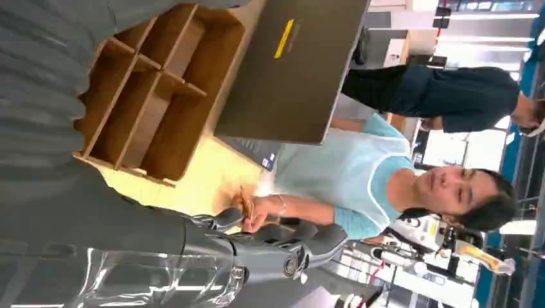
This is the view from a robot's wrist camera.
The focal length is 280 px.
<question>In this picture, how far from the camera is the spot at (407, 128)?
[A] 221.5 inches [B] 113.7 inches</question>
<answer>B</answer>
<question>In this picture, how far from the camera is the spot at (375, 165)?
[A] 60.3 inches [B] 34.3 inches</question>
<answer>B</answer>
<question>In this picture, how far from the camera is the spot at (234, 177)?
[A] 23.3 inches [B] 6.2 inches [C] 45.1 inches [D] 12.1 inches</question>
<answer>A</answer>
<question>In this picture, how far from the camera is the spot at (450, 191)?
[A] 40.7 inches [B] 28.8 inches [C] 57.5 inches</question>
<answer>B</answer>
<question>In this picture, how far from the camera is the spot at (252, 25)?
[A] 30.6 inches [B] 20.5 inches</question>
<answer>B</answer>
